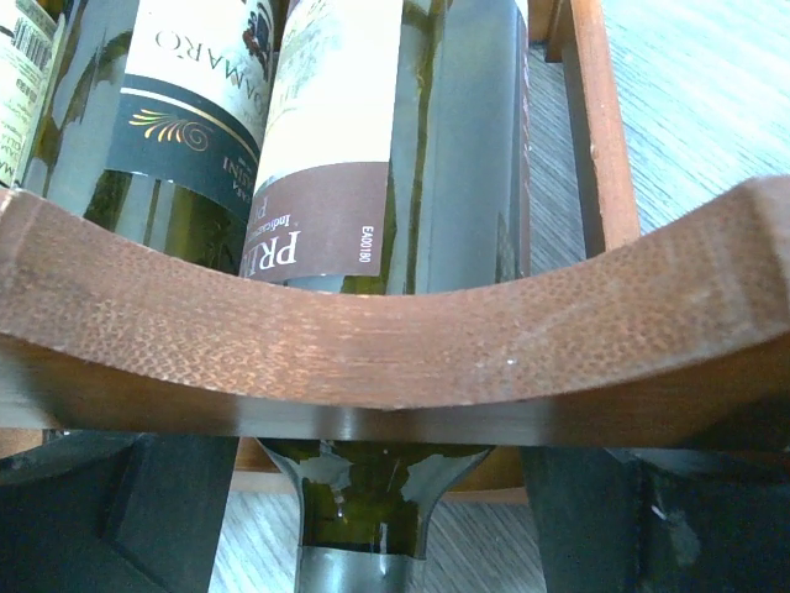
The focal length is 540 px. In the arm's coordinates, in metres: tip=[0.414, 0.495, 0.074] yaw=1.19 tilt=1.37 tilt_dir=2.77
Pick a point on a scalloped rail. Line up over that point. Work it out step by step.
Scalloped rail: at (722, 339)
Where the gripper would land: (376, 367)
Offset right in the image ≈ 0.039 m
Offset up in the image ≈ -0.036 m, after correcting for the viewing angle (in raw pixels, the point is above the landing spot)
Image right, in the arm's axes = (cos(yaw), sin(yaw)) = (cos(1.19), sin(1.19)) = (0.372, 0.928)
Image up, in the arm's axes = (-sin(yaw), cos(yaw)) = (-0.928, 0.372)
Move = offset right × image right + offset up × image up = 0.039 × (0.372, 0.928) + (-0.036) × (-0.928, 0.372) = (0.048, 0.023) m
New position = tip + move = (0.414, 0.495) + (0.048, 0.023) = (0.462, 0.518) m
Distance to move = √(0.048² + 0.023²) = 0.053 m
Already lined up (within 0.02 m)? 0.053 ≥ 0.02, so no
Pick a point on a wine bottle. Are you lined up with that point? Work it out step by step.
Wine bottle: at (391, 197)
Where the gripper would land: (376, 367)
Offset right in the image ≈ 0.007 m
Offset up in the image ≈ 0.014 m
Image right, in the arm's axes = (cos(yaw), sin(yaw)) = (cos(1.19), sin(1.19)) = (0.372, 0.928)
Image up, in the arm's axes = (-sin(yaw), cos(yaw)) = (-0.928, 0.372)
Move = offset right × image right + offset up × image up = 0.007 × (0.372, 0.928) + 0.014 × (-0.928, 0.372) = (-0.010, 0.012) m
New position = tip + move = (0.414, 0.495) + (-0.010, 0.012) = (0.404, 0.507) m
Distance to move = √((-0.010)² + 0.012²) = 0.016 m
Lined up (within 0.02 m)? 0.016 < 0.02, so yes
